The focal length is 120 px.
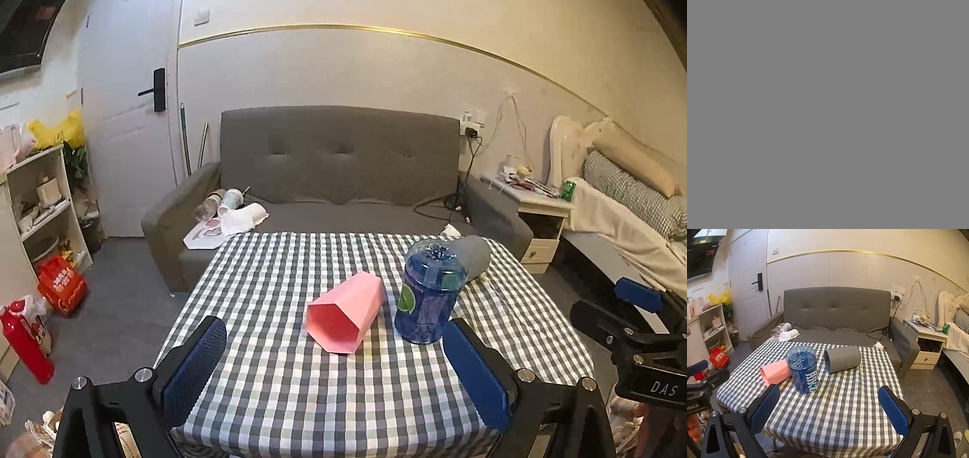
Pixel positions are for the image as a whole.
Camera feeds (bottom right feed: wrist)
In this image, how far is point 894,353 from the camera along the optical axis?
0.81 m

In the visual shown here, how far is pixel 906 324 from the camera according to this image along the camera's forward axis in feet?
3.54

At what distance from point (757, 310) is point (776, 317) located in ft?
1.85

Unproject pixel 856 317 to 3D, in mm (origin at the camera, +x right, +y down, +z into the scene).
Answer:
(278, -258, 1141)

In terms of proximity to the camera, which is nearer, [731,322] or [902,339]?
[902,339]

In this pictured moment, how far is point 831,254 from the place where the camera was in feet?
3.28

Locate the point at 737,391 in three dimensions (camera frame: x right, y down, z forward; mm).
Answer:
(-280, 142, 264)

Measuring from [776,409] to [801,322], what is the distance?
1.11m

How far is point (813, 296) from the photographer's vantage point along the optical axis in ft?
3.83

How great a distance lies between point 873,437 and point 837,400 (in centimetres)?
12.6

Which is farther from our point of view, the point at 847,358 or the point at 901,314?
the point at 901,314

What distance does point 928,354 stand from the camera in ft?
3.04

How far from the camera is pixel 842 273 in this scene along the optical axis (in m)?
1.09

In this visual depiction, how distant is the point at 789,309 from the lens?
4.098ft

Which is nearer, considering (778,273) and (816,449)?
(816,449)

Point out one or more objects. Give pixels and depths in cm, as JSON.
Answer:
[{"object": "pink cup", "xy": [775, 372], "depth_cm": 28.2}, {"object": "grey cup", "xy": [842, 361], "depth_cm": 32.9}, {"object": "blue container", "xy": [803, 369], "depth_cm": 24.3}, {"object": "nightstand", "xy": [927, 341], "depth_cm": 98.7}]

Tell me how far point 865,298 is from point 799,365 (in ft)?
3.47

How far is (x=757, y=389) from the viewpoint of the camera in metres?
0.28
